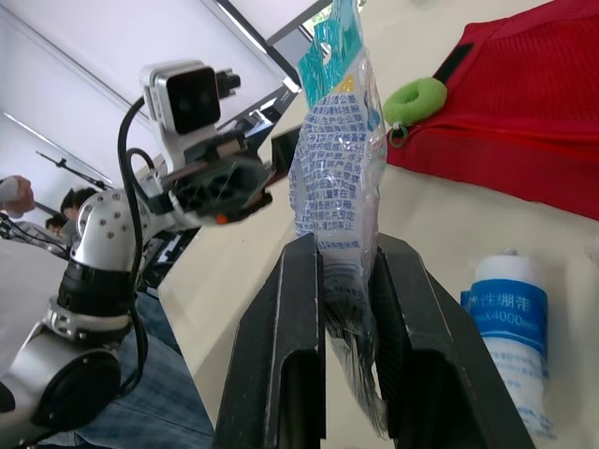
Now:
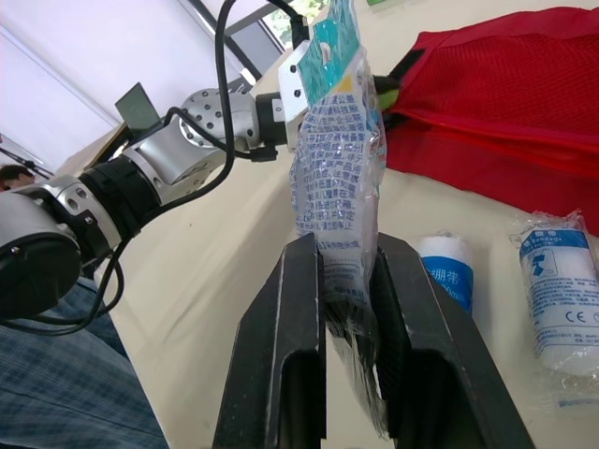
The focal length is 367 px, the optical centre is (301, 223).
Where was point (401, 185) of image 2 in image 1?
[458, 196]
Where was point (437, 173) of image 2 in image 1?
[497, 182]
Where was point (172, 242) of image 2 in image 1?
[228, 258]
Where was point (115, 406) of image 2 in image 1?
[186, 412]
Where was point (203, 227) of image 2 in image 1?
[256, 243]
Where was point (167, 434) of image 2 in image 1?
out of view
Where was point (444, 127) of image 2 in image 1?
[502, 130]
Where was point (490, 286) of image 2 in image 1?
[569, 311]
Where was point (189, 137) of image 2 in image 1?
moved
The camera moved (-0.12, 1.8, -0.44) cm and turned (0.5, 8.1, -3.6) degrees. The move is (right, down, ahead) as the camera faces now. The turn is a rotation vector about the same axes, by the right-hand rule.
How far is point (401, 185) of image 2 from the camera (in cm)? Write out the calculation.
In image 1: (458, 196)
Lens distortion: small
Without the rotation = (458, 196) rotated by (-0.5, -8.1, 3.6) degrees = (401, 208)
Disparity in y = 208 - 185 = 23 px
Pixels from centre = 208 - 223 = -15 px
Depth = (focal length * move down - pixels from centre * move ahead) / disparity = (367 * 1.8 - (-15) * (-0.44)) / 23 = (660.6 - 6.6) / 23 = 654 / 23 = 28.4 cm
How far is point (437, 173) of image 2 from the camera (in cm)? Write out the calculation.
In image 1: (497, 182)
Lens distortion: small
Without the rotation = (497, 182) rotated by (-0.5, -8.1, 3.6) degrees = (436, 198)
Disparity in y = 198 - 173 = 25 px
Pixels from centre = 198 - 223 = -25 px
Depth = (focal length * move down - pixels from centre * move ahead) / disparity = (367 * 1.8 - (-25) * (-0.44)) / 25 = (660.6 - 11) / 25 = 649.6 / 25 = 26.0 cm
